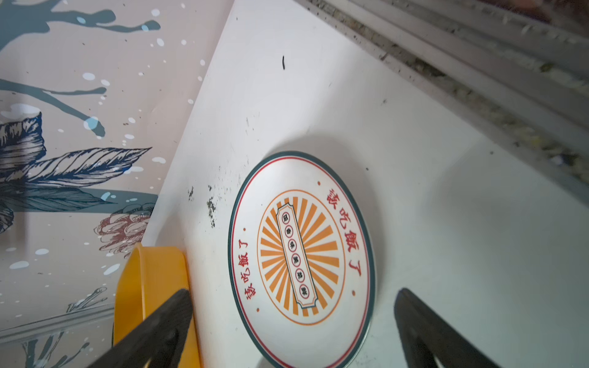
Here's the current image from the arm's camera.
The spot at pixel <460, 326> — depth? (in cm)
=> It's 11.5 centimeters away.
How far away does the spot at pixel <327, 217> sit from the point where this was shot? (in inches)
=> It's 7.0 inches away.
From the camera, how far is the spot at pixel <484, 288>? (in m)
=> That's 0.110 meters.
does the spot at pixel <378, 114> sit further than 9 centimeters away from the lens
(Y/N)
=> Y
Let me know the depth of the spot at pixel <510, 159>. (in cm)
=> I'd say 10.7 centimeters.
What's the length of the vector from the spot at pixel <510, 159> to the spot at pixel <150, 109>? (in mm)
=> About 520 millimeters apart.
